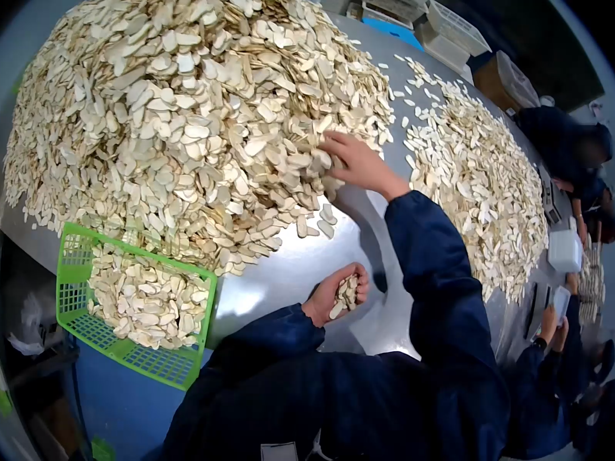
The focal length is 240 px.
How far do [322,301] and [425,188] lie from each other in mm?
352

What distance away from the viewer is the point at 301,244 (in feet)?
1.48

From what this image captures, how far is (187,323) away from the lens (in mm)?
369

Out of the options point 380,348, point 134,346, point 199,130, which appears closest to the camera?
point 199,130

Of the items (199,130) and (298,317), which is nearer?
(199,130)

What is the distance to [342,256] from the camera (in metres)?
0.46

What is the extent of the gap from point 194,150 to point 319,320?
33.5 cm

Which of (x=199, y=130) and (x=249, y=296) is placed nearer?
(x=199, y=130)

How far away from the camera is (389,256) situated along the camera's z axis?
476mm

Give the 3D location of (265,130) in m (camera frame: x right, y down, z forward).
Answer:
(-0.067, -0.166, 0.361)

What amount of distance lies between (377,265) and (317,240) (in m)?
0.13

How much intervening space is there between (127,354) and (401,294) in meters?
0.57

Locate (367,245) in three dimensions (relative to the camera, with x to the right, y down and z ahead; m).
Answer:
(0.122, 0.029, 0.469)

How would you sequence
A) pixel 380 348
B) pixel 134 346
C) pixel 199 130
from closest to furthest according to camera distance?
pixel 199 130 < pixel 134 346 < pixel 380 348

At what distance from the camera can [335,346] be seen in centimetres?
43.5

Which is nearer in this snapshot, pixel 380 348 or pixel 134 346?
pixel 134 346

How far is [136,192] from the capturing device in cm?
31.6

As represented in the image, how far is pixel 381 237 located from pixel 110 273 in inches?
22.39

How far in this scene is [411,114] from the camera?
1.840 ft

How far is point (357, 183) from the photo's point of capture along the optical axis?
0.40 m

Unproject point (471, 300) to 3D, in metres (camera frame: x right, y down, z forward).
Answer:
(0.237, 0.095, 0.269)

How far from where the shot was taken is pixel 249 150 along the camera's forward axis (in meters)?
0.36

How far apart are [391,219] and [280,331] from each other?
0.25m
